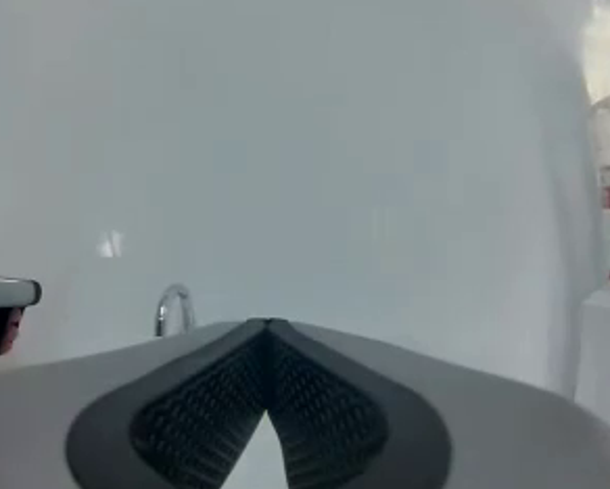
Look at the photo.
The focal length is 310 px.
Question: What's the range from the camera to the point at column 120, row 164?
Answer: 66.0 cm

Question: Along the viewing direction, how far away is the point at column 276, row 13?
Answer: 66.5 cm

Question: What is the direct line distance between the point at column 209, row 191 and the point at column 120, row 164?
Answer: 23.4 cm

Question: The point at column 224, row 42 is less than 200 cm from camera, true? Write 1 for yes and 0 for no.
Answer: 1

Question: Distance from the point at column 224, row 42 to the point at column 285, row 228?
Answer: 48.9 cm

